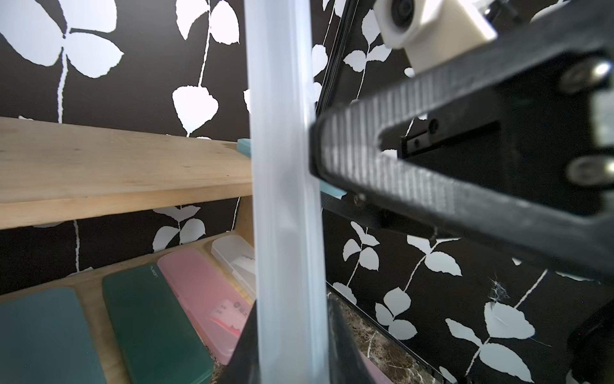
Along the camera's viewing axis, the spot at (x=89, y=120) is 38 centimeters out.
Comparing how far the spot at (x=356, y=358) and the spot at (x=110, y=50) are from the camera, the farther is the spot at (x=110, y=50).
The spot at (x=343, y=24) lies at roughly 78 centimeters from the camera.
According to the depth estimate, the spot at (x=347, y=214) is 16 centimeters from the camera.
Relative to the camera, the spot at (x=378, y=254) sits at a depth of 77 centimeters.
